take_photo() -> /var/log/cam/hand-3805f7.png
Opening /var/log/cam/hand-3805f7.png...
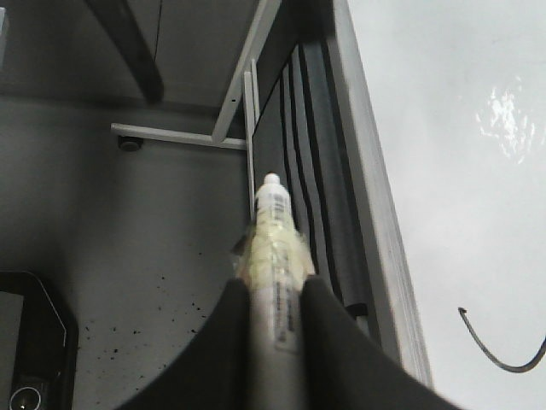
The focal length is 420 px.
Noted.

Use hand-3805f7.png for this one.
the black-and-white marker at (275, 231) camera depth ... 137 millimeters
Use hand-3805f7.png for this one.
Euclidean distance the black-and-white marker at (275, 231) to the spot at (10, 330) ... 793 millimeters
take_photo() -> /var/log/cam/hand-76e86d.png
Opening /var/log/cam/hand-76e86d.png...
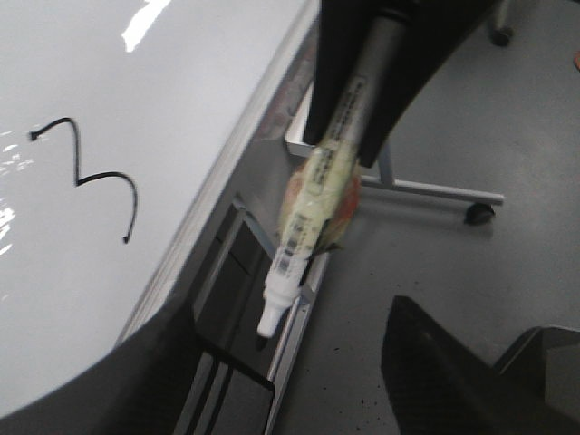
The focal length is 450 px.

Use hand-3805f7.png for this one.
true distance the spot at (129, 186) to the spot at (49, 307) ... 385 millimeters
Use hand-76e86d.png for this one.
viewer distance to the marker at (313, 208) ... 163 millimeters
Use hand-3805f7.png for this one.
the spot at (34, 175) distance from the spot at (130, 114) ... 297 millimeters
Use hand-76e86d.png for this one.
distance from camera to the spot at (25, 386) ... 269 millimeters
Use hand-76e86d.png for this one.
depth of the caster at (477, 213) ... 1145 millimeters
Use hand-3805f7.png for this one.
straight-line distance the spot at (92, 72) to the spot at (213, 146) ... 377 millimeters
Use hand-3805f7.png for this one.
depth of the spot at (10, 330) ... 739 millimeters
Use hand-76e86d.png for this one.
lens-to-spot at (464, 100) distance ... 1400 millimeters
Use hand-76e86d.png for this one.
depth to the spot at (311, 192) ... 162 millimeters
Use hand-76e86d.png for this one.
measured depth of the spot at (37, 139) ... 295 millimeters
